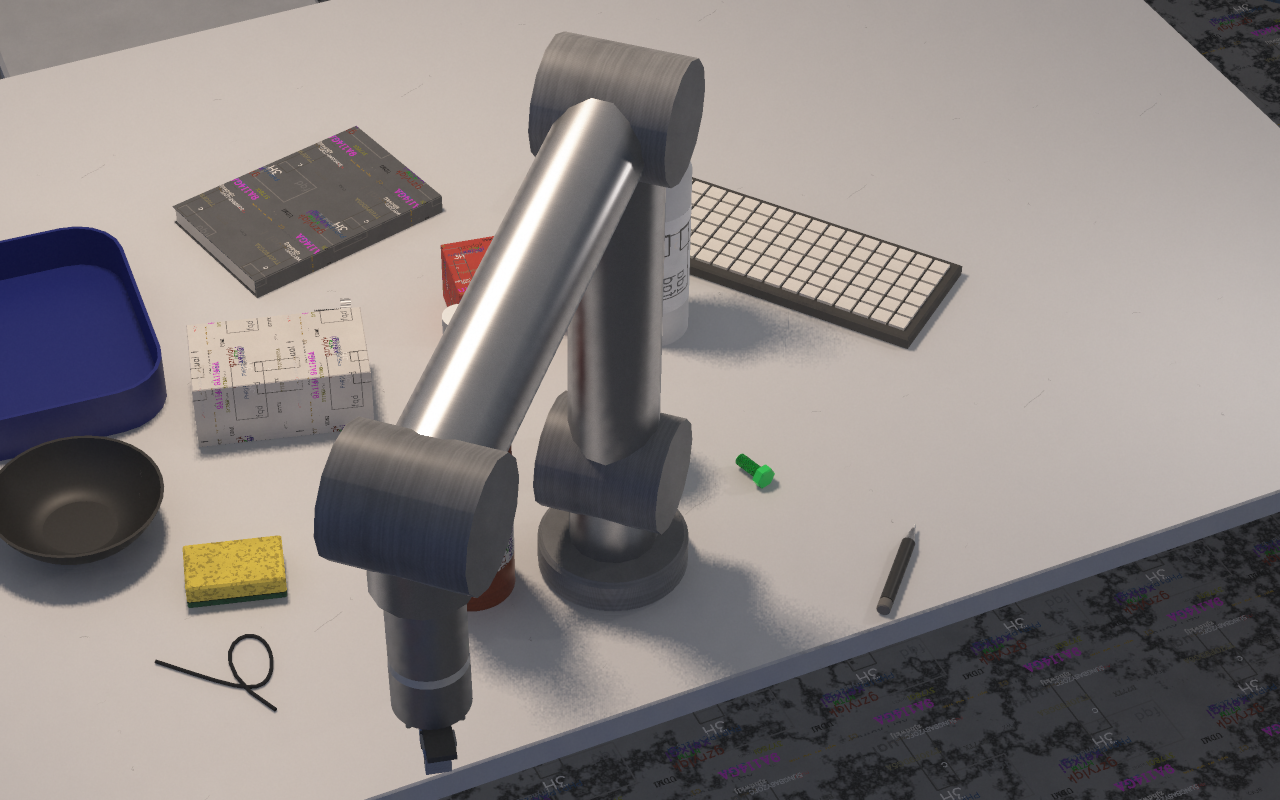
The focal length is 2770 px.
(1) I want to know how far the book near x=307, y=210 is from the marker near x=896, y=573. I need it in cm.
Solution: 75
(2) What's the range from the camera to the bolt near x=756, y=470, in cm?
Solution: 250
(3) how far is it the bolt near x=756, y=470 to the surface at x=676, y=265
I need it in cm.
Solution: 23
